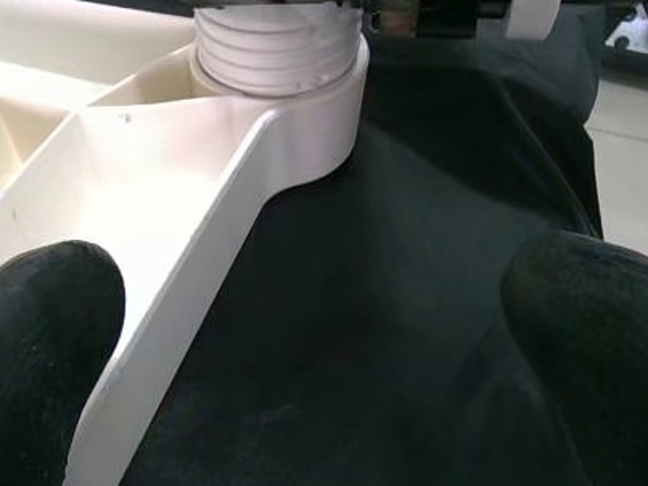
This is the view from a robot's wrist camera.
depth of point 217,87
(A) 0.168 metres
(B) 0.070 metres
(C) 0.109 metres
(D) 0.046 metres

A

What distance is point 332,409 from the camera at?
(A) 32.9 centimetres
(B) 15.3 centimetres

B

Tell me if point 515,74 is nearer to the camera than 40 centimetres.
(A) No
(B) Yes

B

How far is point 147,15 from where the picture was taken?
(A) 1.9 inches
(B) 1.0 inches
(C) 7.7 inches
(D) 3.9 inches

C

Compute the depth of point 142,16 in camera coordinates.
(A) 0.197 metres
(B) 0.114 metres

A

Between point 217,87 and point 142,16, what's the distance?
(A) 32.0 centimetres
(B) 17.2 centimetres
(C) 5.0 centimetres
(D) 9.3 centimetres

C

